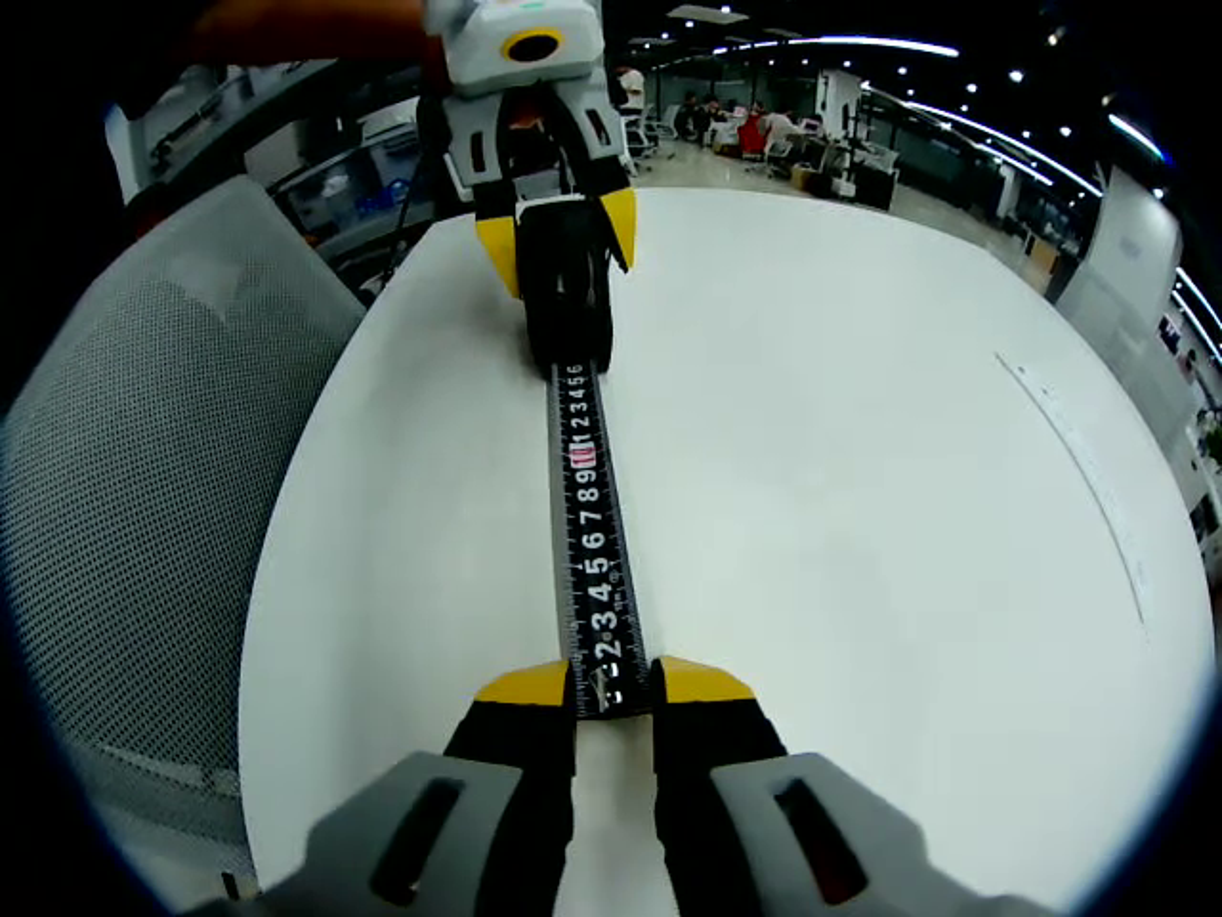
How much jaw opening does the tape measure require?
=> 24 millimeters
Say the depth of the tape measure.
=> 113 millimeters
